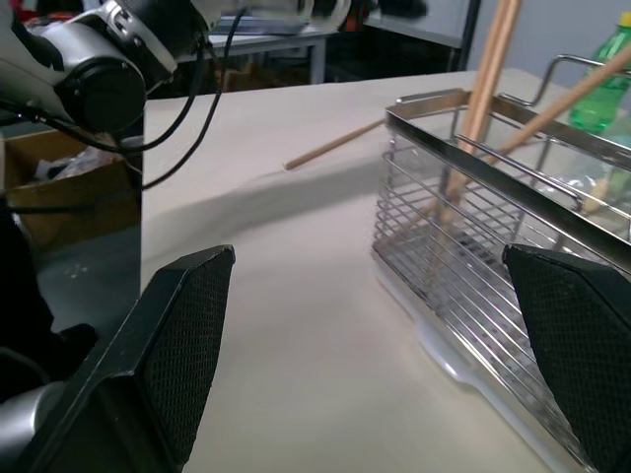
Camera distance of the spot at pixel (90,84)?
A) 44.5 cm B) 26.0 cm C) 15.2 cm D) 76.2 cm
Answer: B
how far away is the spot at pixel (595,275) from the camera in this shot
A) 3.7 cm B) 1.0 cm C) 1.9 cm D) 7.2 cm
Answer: D
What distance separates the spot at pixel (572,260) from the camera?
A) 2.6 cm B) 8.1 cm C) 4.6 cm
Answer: B
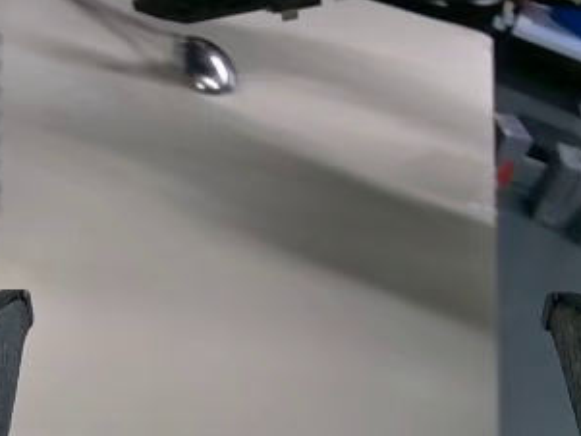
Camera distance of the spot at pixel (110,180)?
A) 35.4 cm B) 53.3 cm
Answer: A
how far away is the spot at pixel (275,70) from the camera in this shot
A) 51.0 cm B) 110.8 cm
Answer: A
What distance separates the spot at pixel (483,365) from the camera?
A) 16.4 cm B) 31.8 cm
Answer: B
